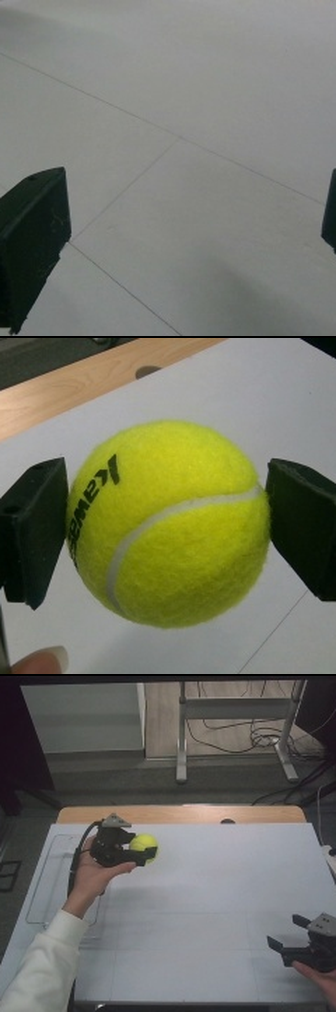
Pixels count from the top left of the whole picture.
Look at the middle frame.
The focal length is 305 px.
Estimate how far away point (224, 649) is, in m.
0.225
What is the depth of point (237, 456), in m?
0.078
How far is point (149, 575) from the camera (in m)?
0.070
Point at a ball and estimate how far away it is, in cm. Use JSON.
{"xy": [168, 522], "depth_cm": 6.6}
